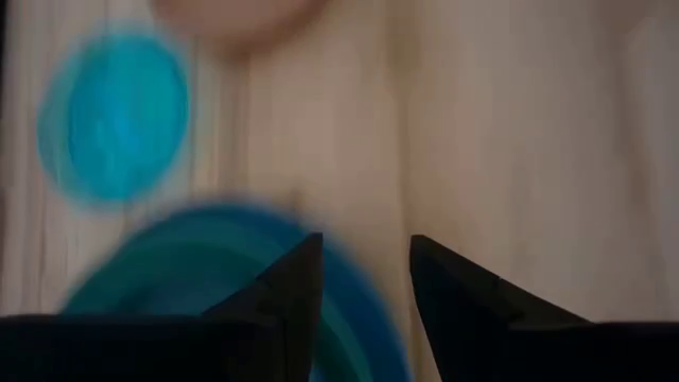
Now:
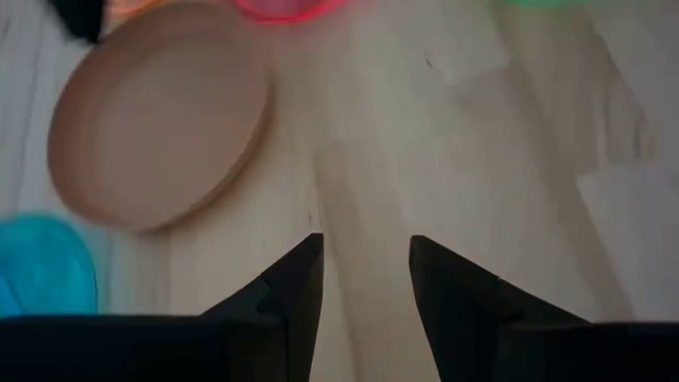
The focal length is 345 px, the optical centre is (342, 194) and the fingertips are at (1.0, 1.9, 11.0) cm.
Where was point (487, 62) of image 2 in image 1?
out of view
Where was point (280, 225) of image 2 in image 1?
[350, 69]
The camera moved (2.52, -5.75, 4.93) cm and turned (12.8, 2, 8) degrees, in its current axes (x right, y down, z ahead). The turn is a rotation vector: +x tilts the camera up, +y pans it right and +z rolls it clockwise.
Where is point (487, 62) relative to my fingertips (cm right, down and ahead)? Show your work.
Match in image 1: out of view, so can't triangulate
Depth ≈ 21.5 cm
Right of the camera = (x - centre x) * depth / focal length = (487 - 342) * 21.5 / 345 = 9.0 cm
Down from the camera = (y - centre y) * depth / focal length = (62 - 194) * 21.5 / 345 = -8.2 cm
Offset = (right, down, depth) - fingertips = (9.0, -8.2, 21.5) - (1.0, 1.9, 11.0) = (8.0, -10.1, 10.5) cm
Would the fingertips close on that exact spot? no
